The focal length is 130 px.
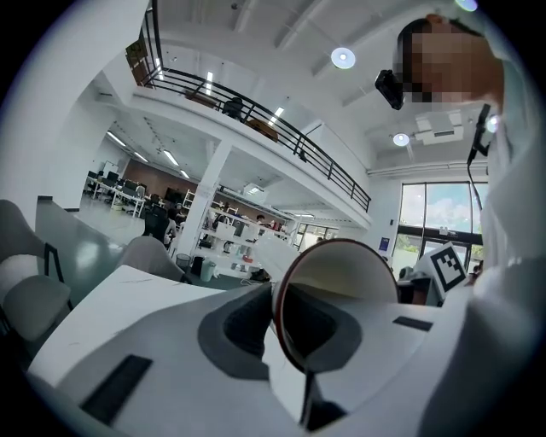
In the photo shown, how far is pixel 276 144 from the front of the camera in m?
2.354

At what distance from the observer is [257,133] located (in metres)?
2.165

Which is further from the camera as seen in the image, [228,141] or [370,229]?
[370,229]

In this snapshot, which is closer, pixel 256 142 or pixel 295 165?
pixel 256 142

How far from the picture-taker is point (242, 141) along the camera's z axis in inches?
85.05

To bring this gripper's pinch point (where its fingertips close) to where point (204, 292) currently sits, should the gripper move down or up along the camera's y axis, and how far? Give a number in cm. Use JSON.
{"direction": "down", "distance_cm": 31.6}

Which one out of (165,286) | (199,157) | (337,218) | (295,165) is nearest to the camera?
(165,286)

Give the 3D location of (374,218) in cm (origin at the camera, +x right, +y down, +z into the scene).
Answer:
(379.7, -6.1, 412.1)

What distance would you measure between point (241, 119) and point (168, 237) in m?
3.001

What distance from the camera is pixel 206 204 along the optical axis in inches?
79.51

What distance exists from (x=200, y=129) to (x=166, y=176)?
5.685 metres

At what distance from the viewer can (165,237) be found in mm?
2010

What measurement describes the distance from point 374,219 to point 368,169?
212.8 centimetres

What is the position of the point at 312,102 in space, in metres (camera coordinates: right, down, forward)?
(1.237, -3.658, 3.110)

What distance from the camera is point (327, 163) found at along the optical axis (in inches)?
130.65

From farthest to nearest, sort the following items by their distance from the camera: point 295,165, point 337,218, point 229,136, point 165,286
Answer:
point 337,218
point 295,165
point 229,136
point 165,286

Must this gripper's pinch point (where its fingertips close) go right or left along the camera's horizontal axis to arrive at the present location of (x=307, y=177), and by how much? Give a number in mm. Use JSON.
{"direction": "right", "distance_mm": 784}

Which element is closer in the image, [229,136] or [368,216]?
[229,136]

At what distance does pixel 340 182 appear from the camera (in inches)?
141.91

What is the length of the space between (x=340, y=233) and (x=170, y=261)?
5688mm

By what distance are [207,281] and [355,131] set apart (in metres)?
6.390

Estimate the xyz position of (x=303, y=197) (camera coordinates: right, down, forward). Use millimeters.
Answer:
(1014, -743, 4217)

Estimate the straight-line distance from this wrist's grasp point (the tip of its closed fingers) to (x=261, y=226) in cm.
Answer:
249.4

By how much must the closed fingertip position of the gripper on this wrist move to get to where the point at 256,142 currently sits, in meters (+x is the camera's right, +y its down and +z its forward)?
(-0.326, -1.536, 2.120)

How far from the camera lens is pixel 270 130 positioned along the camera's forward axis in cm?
275.2

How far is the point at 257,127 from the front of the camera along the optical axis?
8.685 feet

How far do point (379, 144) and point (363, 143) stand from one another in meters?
0.817
